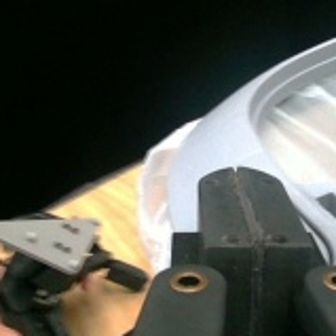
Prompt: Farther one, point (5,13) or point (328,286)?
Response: point (5,13)

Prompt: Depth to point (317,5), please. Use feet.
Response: approximately 4.9 feet

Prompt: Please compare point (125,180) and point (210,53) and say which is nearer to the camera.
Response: point (125,180)

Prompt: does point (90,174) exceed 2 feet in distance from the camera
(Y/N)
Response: Y

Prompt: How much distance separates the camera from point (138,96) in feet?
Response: approximately 4.4 feet

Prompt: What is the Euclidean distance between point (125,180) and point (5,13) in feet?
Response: approximately 2.2 feet

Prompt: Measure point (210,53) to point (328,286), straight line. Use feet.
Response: approximately 4.4 feet

